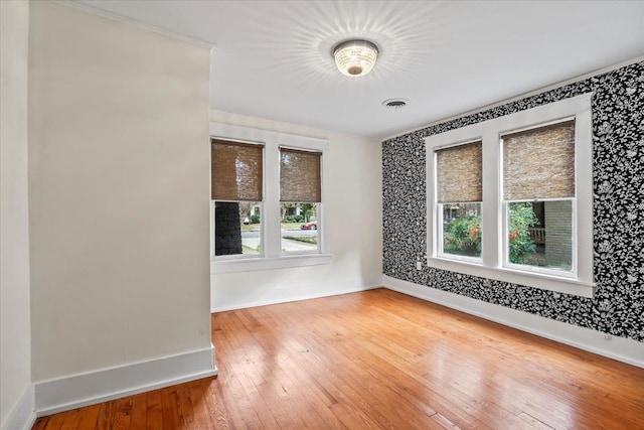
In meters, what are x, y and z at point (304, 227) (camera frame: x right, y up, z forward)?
(-0.28, -0.19, 4.92)

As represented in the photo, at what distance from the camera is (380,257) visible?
219 inches

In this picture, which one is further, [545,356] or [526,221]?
[526,221]

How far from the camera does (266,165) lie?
4.42 meters

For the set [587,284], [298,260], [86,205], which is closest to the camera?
[86,205]

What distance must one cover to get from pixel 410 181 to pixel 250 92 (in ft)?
9.19

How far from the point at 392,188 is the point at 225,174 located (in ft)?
9.09

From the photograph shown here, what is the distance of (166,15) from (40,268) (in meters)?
1.85

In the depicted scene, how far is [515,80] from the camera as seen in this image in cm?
310

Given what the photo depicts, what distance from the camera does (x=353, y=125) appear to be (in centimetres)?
470

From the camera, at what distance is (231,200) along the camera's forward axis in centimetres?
420

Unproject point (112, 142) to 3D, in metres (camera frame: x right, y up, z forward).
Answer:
(-1.46, 0.50, 2.15)

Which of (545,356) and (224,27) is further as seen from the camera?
(545,356)

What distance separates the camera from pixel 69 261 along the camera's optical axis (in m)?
2.02

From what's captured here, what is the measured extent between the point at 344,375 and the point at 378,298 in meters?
2.38

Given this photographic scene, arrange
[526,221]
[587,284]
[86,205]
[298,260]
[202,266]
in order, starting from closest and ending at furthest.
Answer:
[86,205] → [202,266] → [587,284] → [526,221] → [298,260]

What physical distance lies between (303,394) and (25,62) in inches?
110

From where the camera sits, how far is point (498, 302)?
3.70 meters

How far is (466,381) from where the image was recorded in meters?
2.39

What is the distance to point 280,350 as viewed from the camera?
2924 mm

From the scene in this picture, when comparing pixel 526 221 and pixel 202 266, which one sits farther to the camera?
pixel 526 221

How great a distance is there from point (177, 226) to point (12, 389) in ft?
4.07

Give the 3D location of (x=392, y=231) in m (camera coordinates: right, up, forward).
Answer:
(1.22, -0.28, 5.33)
